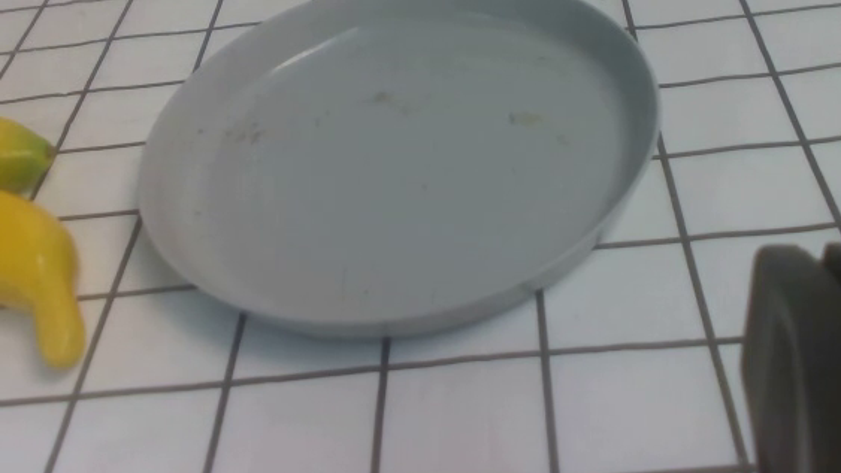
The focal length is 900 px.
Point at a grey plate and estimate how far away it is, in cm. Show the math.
Location: (405, 145)
Edge pixels: (142, 155), (650, 155)
Apparent size = 650 − 142 = 508 px
Physical size ≈ 19.6 cm
Depth = focal length × physical size / apparent size = 900 × 19.6 / 508 = 34.7 cm
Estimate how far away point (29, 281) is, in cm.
31.2
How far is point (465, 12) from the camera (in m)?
0.428
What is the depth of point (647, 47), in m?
0.409
